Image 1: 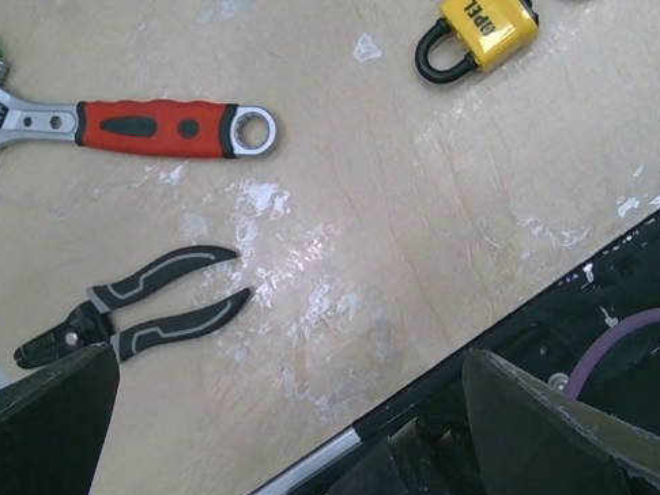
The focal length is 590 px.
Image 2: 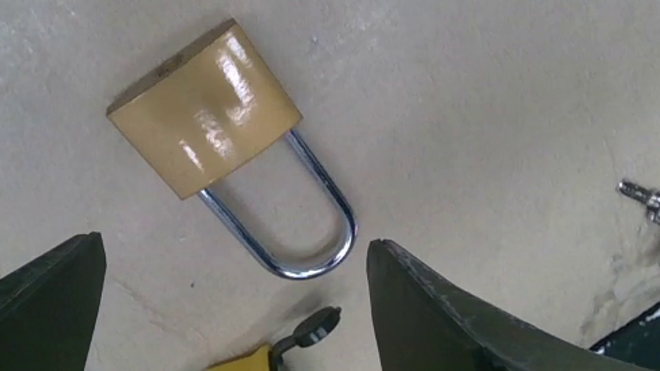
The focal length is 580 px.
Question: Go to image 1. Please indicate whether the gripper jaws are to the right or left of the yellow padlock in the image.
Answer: left

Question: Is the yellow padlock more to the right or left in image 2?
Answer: left

